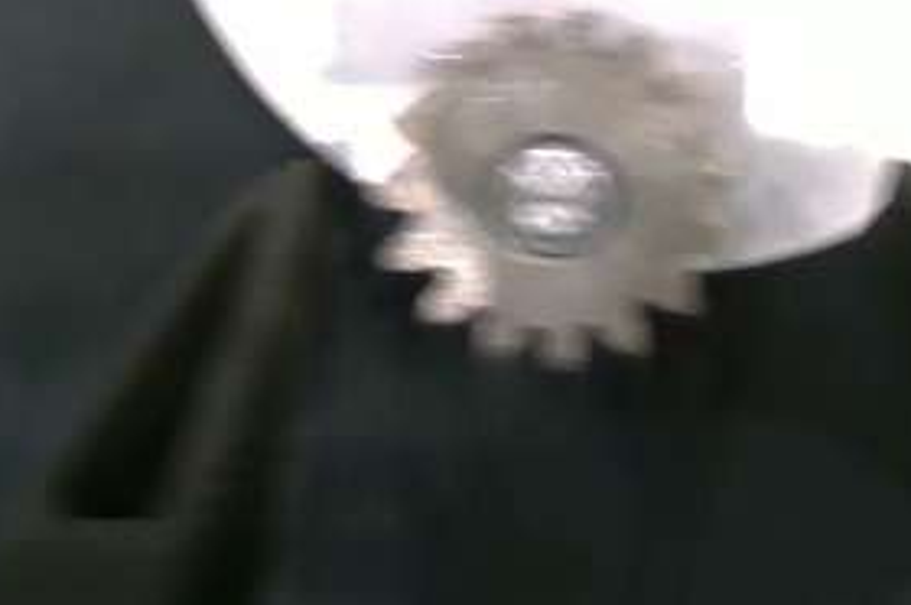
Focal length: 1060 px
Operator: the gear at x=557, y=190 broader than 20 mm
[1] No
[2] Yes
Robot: [2]
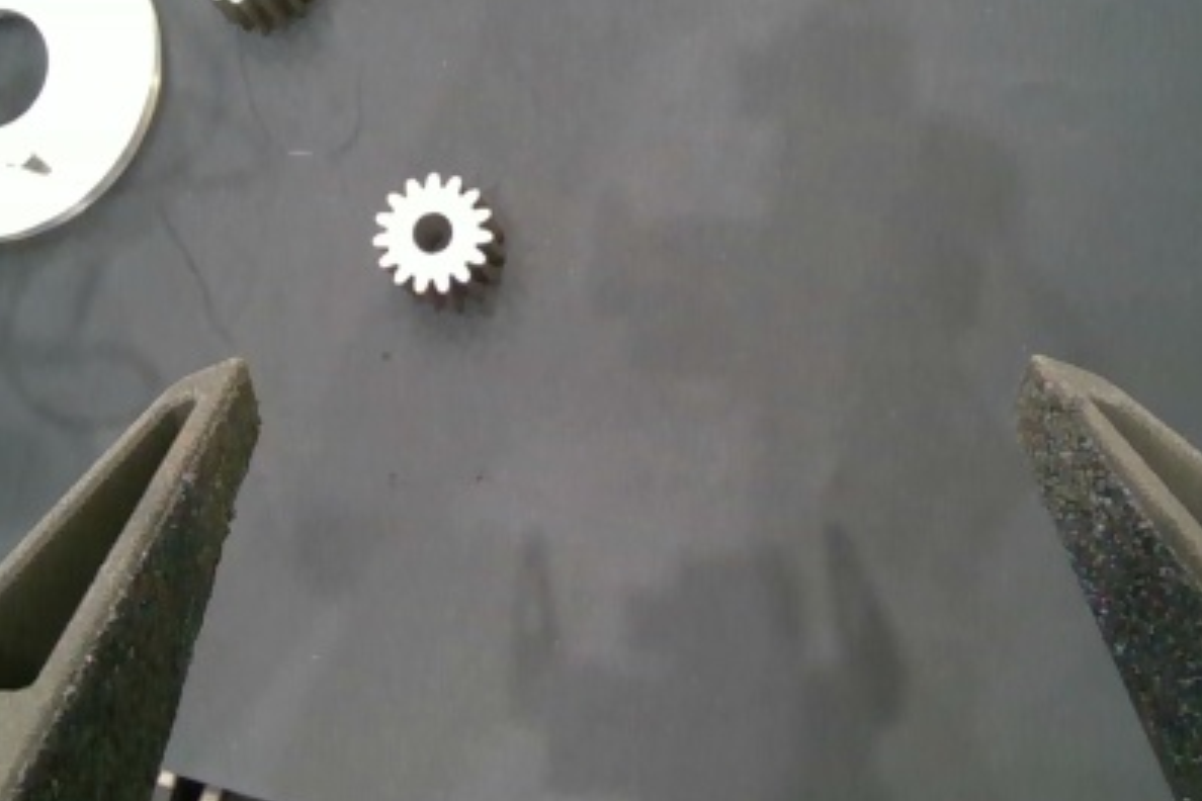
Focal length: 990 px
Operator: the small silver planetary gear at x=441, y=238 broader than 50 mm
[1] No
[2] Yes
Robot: [1]
